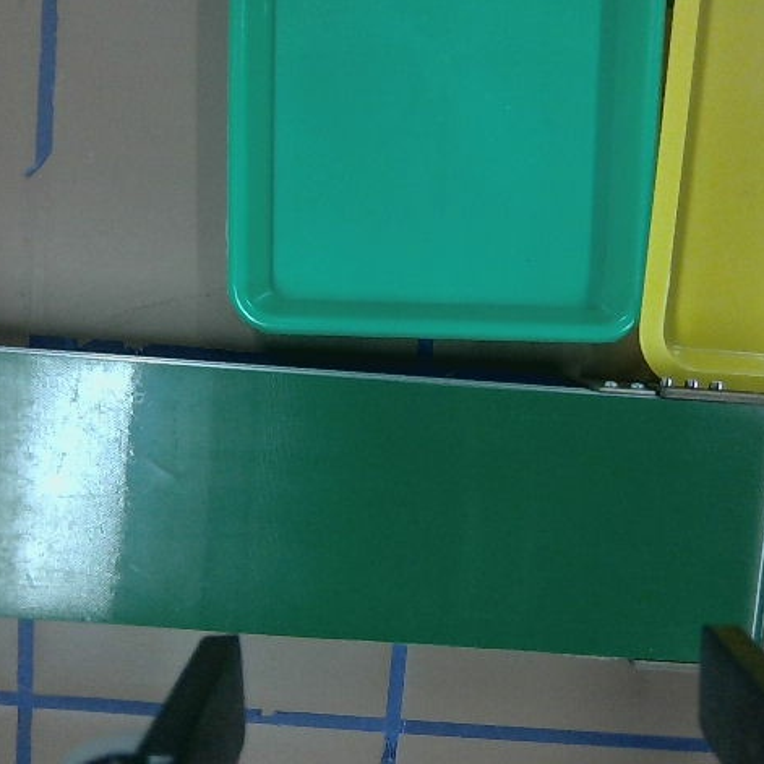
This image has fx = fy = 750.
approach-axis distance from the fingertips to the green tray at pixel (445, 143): 32.5 cm.
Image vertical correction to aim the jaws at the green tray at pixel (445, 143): Up.
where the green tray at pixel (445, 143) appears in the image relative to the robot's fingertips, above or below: Above.
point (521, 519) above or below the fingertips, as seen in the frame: Above.
